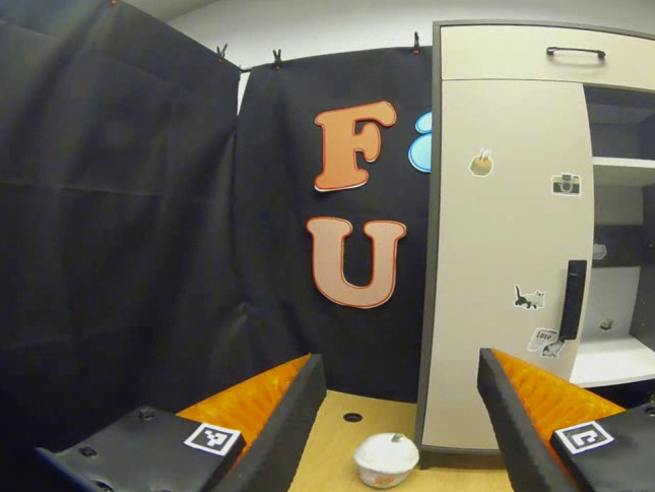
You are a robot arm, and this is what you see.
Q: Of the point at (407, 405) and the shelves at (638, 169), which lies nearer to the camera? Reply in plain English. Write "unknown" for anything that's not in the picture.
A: It looks like the shelves at (638, 169) is nearer.
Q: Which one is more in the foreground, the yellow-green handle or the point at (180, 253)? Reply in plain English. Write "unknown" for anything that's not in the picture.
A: unknown
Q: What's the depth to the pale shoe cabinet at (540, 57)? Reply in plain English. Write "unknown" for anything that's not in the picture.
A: Close to 38.7 centimetres.
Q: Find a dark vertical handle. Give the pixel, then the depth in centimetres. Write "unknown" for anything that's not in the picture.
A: (573, 301), 37.3 centimetres
